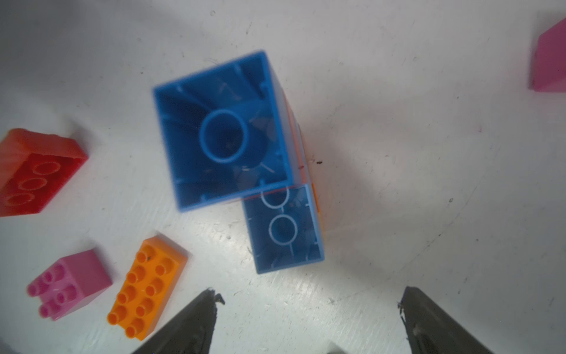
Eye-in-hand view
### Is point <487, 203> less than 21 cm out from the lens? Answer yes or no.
yes

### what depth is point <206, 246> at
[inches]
5.8 in

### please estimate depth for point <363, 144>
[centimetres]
13.4 cm

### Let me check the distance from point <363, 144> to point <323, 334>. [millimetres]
126 mm

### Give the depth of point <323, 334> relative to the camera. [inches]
5.4 in

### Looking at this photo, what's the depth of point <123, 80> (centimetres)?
15.2 cm

